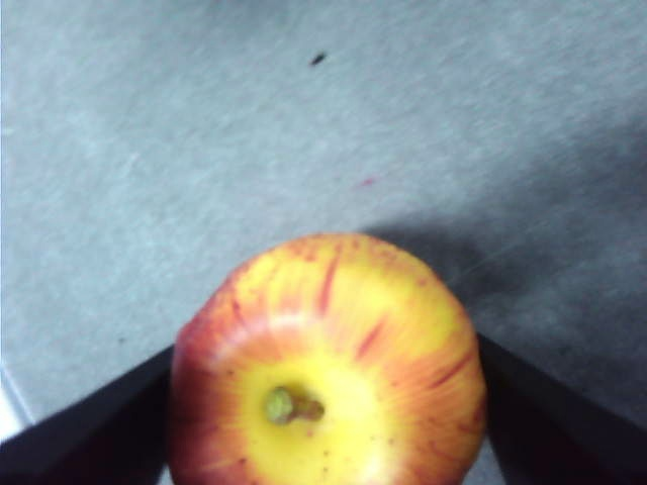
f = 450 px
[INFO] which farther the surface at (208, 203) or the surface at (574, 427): surface at (208, 203)
